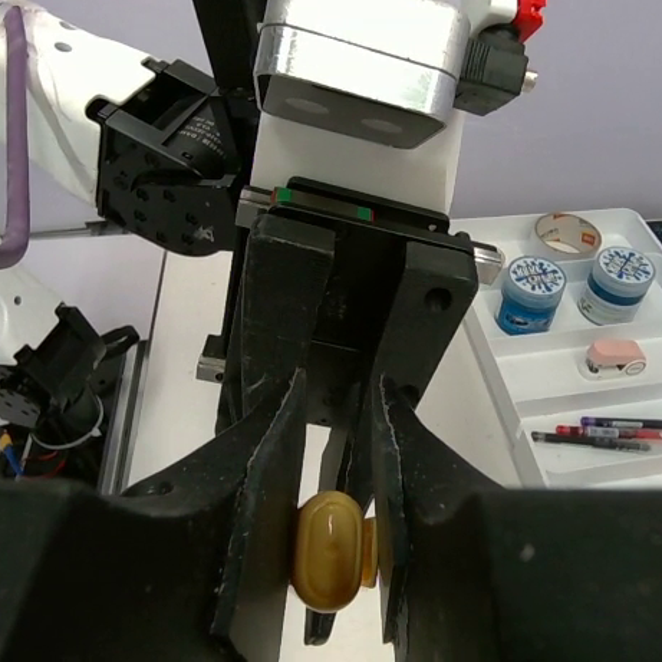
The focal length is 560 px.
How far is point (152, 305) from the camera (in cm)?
63.7
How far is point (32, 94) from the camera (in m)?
0.230
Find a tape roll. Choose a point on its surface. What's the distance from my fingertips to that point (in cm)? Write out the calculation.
Where the fingertips would meet: pixel (339, 388), depth ≈ 14.9 cm
Tape roll: pixel (566, 237), depth ≈ 67.0 cm
Ahead = object depth - fingertip depth = 67.0 - 14.9 = 52.1 cm
Right of the fingertips ≈ 24.9 cm
Down from the fingertips ≈ -12.2 cm
Straight-line distance = √(ahead² + right² + down²) = √(52.1² + 24.9² + (-12.2)²) = 59.0 cm
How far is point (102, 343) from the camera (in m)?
0.494
